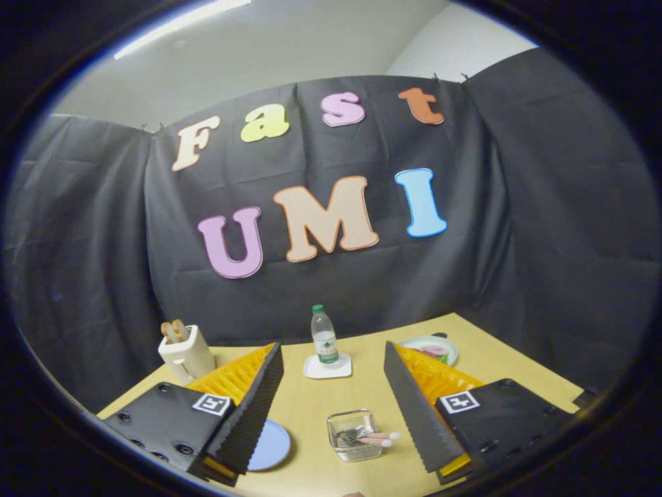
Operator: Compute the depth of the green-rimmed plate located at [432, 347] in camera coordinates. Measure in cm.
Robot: 51.5
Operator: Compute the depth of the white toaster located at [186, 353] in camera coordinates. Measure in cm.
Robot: 46.7
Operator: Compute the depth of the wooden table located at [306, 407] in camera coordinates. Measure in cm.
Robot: 39.3
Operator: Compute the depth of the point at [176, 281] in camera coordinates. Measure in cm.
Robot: 88.6
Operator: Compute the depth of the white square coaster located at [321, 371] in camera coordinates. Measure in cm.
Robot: 55.2
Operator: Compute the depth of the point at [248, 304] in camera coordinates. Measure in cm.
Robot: 87.1
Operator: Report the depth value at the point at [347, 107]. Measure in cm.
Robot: 88.7
